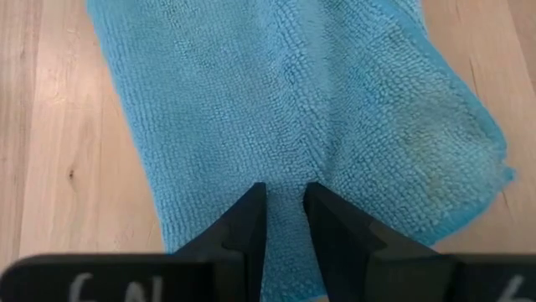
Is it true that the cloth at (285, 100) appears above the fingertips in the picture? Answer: yes
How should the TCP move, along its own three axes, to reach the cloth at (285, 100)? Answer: 0.4 cm left / 3.7 cm up / 1.0 cm forward
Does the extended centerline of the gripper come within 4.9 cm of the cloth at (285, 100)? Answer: yes
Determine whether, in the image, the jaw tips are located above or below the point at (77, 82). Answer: below
